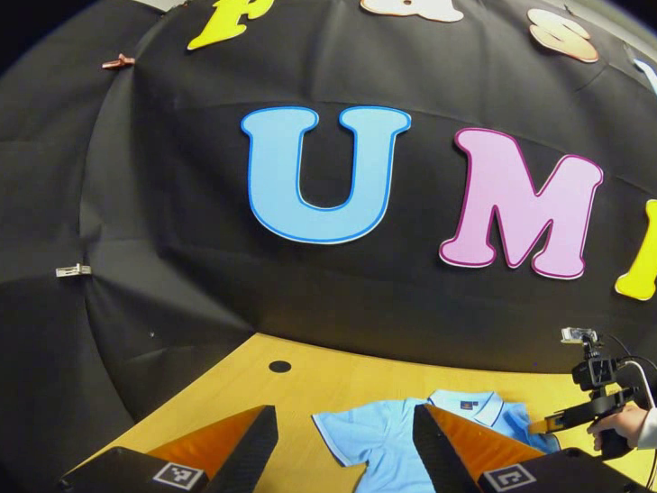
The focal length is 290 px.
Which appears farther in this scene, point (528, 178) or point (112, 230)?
point (112, 230)

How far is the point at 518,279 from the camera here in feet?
1.64

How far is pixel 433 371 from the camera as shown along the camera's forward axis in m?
0.61

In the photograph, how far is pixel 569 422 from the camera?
25.2 cm

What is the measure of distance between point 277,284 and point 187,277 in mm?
262

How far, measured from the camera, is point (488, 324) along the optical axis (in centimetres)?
55.2

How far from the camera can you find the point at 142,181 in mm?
656

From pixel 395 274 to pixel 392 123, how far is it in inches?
13.49

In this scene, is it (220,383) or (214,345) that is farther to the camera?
(214,345)

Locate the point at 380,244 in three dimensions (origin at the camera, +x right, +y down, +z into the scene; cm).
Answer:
(10.3, -0.5, 56.5)

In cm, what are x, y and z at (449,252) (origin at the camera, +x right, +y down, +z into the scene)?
(23.5, 0.9, 52.8)

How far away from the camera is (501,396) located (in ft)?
1.59

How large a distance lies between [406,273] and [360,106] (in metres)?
0.39

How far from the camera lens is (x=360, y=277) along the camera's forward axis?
1.966ft

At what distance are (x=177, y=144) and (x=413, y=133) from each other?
1.778 feet

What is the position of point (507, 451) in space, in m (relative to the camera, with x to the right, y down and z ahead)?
(0.068, 0.086, 0.066)

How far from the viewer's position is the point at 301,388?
1.746ft

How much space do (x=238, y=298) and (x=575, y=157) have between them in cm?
87.1

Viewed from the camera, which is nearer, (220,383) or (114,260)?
(220,383)

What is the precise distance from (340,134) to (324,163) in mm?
71

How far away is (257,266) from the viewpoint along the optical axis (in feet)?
2.14
